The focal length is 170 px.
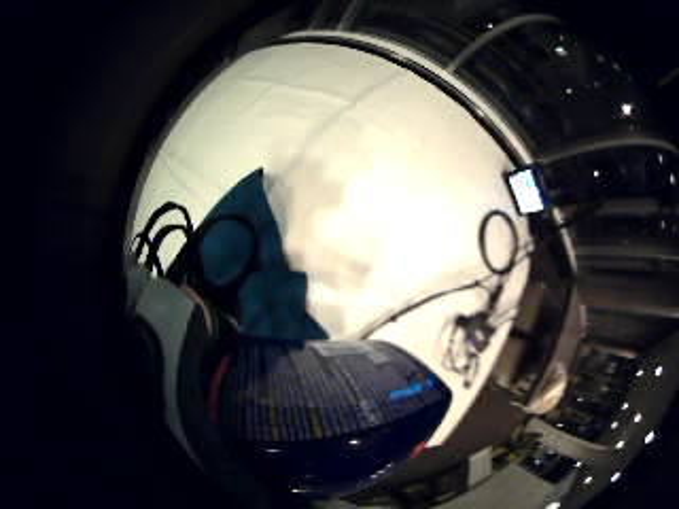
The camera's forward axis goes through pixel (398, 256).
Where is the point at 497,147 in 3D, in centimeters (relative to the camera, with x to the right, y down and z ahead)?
(29.5, -32.5, 39.4)

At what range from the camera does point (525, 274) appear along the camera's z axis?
414 mm

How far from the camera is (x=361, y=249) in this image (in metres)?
0.25

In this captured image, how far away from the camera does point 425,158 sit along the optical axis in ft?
0.97

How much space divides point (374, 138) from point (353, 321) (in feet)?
1.00

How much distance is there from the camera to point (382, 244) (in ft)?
0.87

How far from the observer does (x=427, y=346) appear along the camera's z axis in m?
0.29

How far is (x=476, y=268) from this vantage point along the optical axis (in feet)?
1.10

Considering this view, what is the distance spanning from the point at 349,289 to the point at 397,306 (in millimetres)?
82

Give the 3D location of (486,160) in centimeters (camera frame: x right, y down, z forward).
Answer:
(23.0, -25.1, 36.7)

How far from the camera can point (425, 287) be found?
291 millimetres

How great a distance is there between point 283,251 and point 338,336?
0.15 meters

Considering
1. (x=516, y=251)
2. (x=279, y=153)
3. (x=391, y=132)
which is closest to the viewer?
(x=279, y=153)

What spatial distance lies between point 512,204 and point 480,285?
0.26 m

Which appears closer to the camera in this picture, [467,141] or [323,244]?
[323,244]

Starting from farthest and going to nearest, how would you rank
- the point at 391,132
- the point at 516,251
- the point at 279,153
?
the point at 516,251
the point at 391,132
the point at 279,153

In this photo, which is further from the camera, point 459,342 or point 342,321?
point 459,342

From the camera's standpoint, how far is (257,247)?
0.601 feet

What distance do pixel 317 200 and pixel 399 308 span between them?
0.689 ft

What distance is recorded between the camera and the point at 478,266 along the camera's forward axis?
339 mm

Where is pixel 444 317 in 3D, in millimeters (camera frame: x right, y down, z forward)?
(86, 113, 306)

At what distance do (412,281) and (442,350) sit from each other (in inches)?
6.36

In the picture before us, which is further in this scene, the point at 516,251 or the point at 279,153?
the point at 516,251
